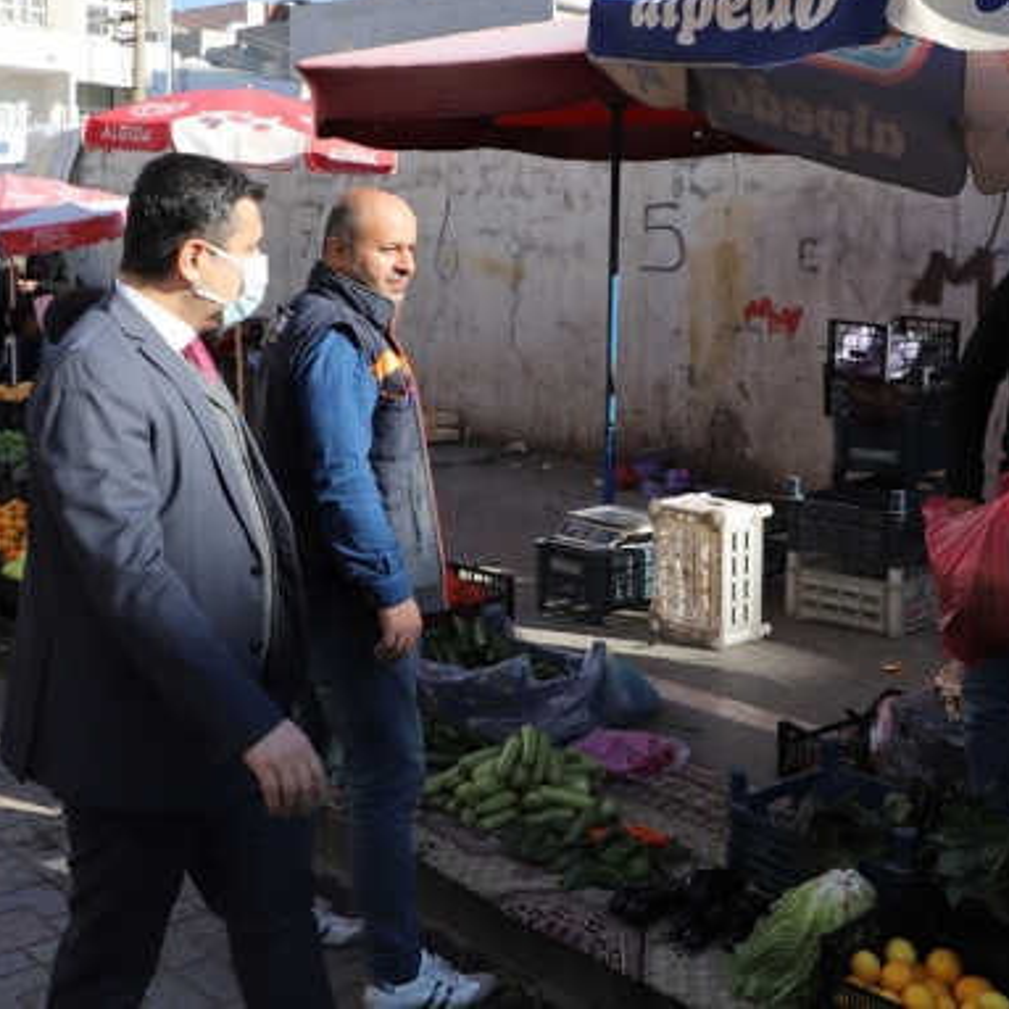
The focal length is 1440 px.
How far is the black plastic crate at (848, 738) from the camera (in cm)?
463.7
